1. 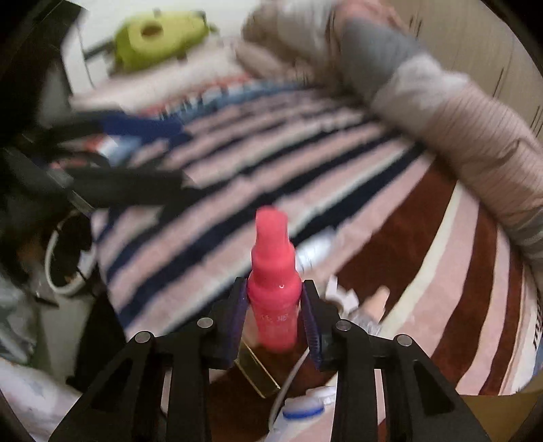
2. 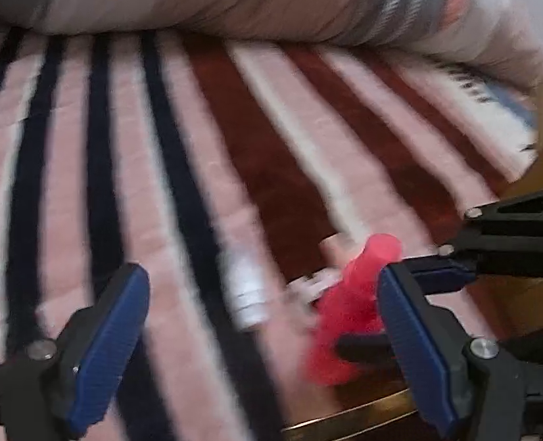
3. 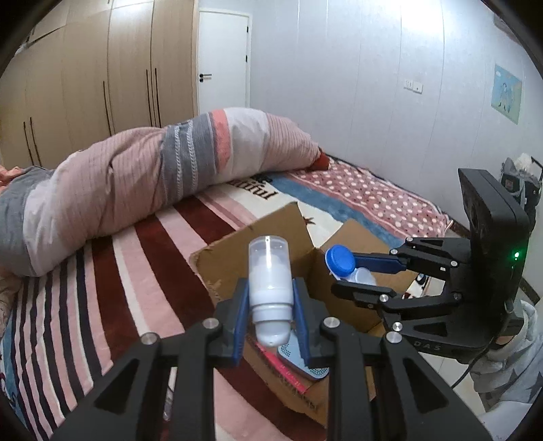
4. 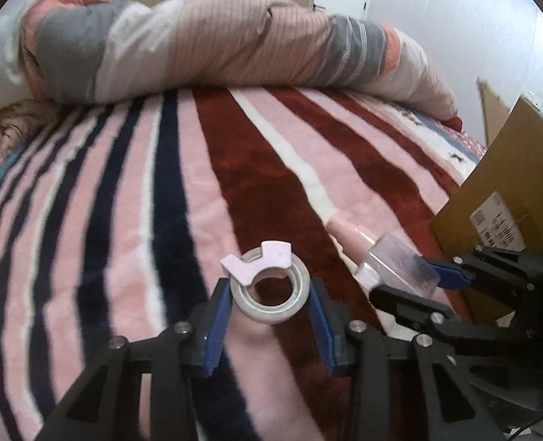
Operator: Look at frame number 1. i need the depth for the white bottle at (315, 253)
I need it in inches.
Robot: 7.9
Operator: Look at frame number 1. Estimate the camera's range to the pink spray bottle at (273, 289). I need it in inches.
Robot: 4.1
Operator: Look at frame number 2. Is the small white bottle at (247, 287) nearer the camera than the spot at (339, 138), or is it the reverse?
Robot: small white bottle at (247, 287)
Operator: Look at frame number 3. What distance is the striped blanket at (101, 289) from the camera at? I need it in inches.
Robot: 13.0
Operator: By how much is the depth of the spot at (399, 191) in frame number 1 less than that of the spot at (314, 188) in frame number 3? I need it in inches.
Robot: 13.7
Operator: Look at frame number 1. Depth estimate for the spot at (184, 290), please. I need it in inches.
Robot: 7.7
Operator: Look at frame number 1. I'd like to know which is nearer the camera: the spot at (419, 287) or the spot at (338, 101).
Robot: spot at (419, 287)
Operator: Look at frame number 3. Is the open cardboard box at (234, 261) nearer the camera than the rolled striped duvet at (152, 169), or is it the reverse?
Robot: open cardboard box
